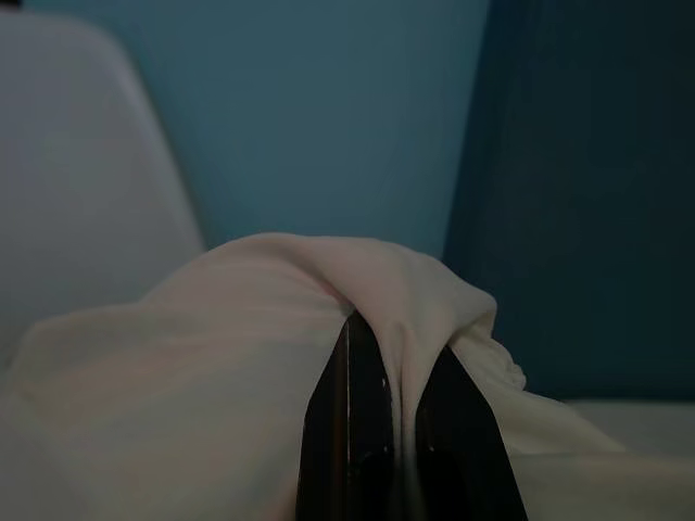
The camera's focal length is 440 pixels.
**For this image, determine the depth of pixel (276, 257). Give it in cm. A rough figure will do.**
13 centimeters.

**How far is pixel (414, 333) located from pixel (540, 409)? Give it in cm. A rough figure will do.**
5 centimeters.

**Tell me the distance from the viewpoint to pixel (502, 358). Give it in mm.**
120 millimeters.

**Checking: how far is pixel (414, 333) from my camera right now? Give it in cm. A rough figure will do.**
8 centimeters.

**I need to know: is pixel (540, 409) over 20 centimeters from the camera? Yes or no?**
No.

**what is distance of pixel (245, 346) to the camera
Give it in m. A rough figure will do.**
0.12 meters.

